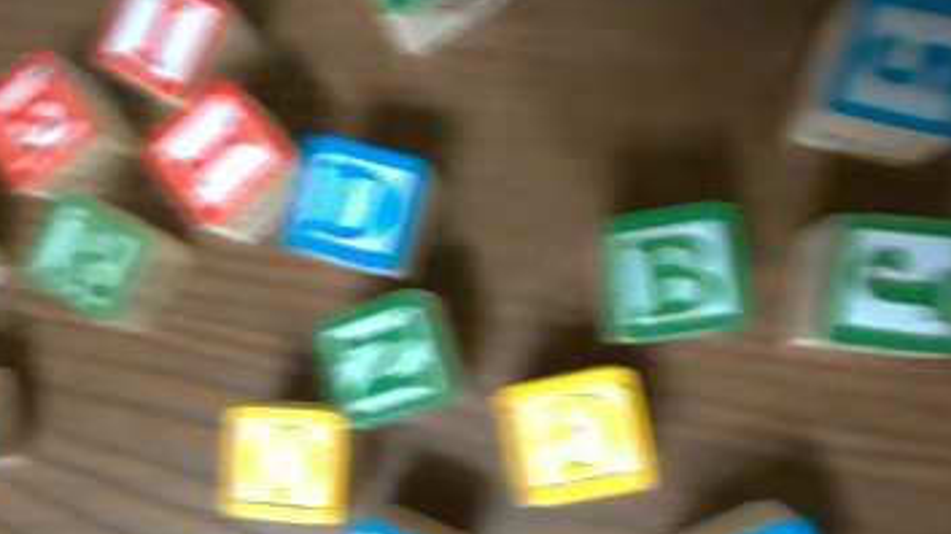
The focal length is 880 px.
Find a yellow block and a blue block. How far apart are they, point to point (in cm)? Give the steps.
Yellow block: pixel (286, 440), depth ≈ 22.9 cm
Blue block: pixel (365, 184), depth ≈ 22.3 cm
Difference in the image plane ≈ 6.9 cm
Depth difference = 22.9 − 22.3 = 0.6 cm
Total distance = √(difference in the image plane² + depth difference²) = √(6.9² + 0.6²) = 6.9 cm
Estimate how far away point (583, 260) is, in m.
0.241
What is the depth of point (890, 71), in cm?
19.4
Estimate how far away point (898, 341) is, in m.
0.196
